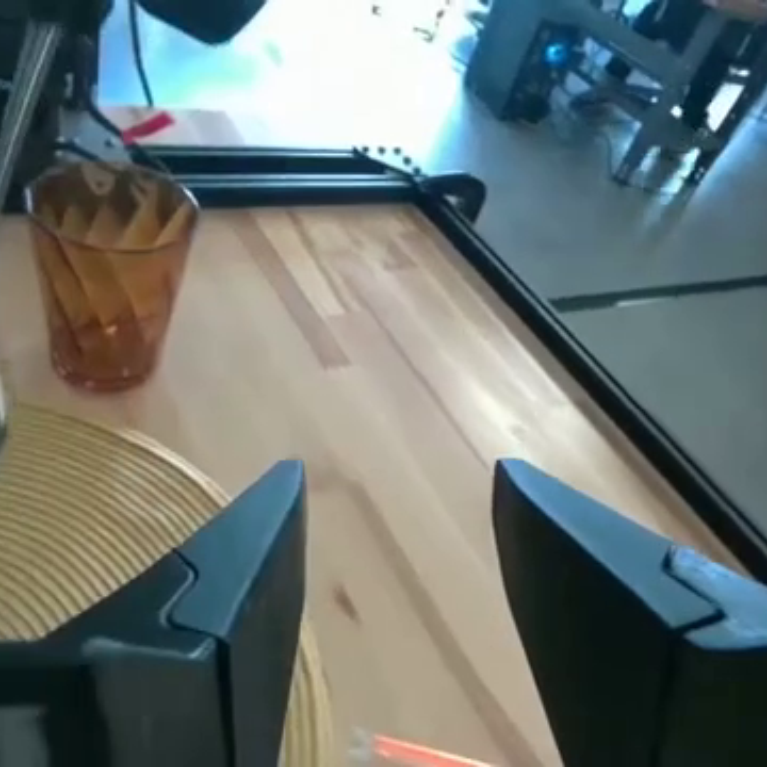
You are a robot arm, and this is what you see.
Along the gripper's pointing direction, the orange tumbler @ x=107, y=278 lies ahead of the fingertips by 25.6 centimetres.
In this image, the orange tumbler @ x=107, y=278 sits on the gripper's left.
